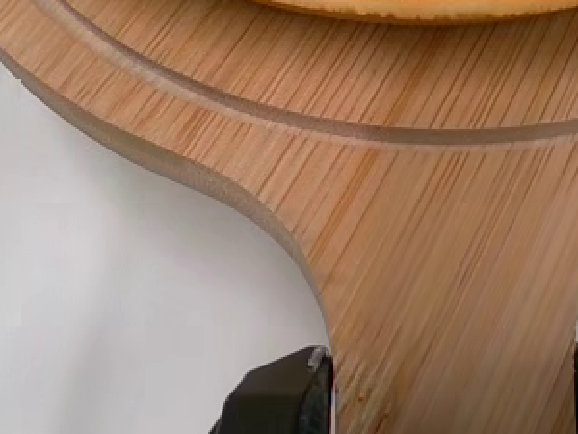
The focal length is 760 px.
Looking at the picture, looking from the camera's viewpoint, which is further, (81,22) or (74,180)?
(74,180)

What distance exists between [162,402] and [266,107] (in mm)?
61

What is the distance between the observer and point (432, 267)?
9.8 cm

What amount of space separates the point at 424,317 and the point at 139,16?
0.202 feet

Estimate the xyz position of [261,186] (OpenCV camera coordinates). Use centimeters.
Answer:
(-0.4, -0.4, 10.7)

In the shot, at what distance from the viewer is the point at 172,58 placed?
11.5 cm

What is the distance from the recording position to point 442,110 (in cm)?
10.7

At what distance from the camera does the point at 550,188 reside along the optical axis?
0.102 meters

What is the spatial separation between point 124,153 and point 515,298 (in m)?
0.063

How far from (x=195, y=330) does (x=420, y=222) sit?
61mm

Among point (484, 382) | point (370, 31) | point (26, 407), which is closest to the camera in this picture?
point (484, 382)

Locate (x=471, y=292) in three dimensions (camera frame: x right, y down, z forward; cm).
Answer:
(2.4, 1.0, 9.6)

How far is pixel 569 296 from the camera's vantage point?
95 millimetres

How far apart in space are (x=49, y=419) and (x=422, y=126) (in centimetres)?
8.5

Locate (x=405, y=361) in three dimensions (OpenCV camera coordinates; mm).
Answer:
(14, 18, 92)

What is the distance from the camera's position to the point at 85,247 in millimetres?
159

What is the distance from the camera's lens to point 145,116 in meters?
0.114

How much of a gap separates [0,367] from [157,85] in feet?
0.214

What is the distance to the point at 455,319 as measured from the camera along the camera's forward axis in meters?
0.094

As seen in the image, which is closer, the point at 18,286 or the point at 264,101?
the point at 264,101

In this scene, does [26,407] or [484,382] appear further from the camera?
[26,407]

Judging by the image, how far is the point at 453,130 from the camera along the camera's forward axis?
0.106 metres

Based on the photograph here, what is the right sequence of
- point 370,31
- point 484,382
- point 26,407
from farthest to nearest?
point 26,407 > point 370,31 > point 484,382
